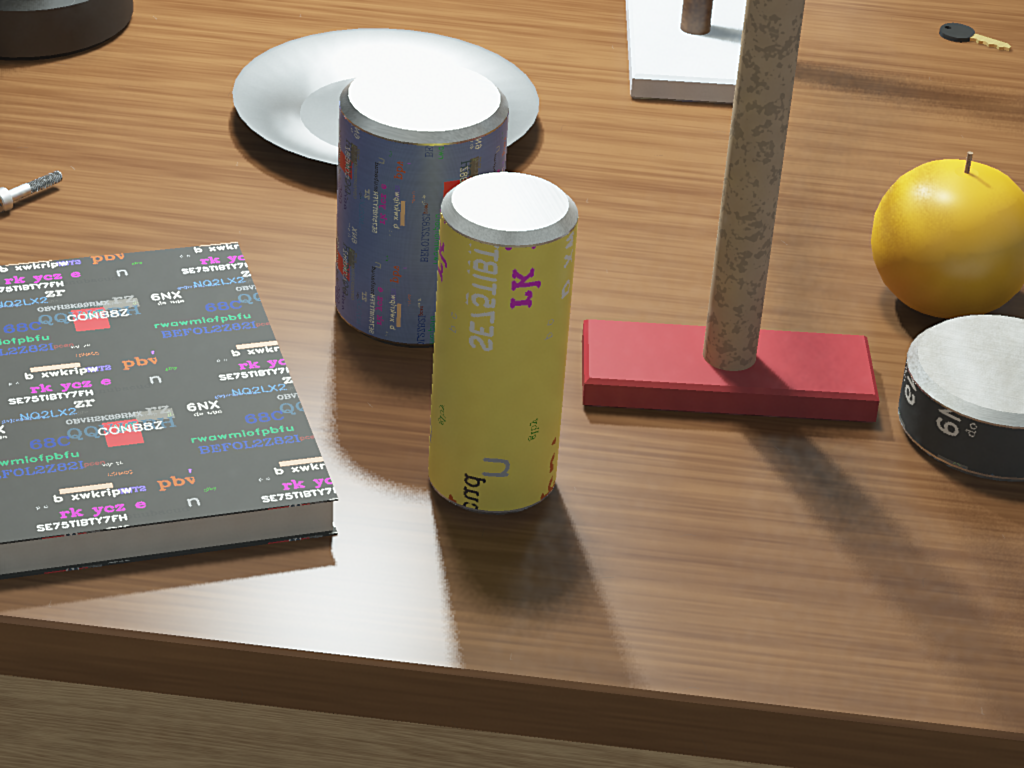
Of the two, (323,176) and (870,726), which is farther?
(323,176)

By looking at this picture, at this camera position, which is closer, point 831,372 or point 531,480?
point 531,480

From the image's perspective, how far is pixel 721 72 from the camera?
1298 mm

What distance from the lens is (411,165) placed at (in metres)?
1.027

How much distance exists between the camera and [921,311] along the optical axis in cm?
111.8

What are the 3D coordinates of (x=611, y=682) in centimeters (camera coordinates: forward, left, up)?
(90.1, -3.7, -11.2)

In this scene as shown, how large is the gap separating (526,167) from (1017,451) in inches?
12.97

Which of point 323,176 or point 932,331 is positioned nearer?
point 932,331

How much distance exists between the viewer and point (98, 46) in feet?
4.310

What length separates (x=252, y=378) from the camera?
1023mm

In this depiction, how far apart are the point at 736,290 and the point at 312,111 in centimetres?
31.7

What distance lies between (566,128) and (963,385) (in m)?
0.325

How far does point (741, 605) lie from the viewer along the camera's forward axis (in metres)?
0.944

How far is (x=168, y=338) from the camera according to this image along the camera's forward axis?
104.5 cm

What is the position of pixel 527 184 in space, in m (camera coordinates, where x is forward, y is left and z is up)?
(0.939, -0.006, 0.078)

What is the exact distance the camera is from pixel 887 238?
43.49 inches

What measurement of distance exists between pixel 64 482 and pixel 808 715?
30.5 centimetres

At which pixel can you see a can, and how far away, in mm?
[500,341], 931 mm

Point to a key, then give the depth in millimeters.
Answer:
(968,35), 1384 millimeters
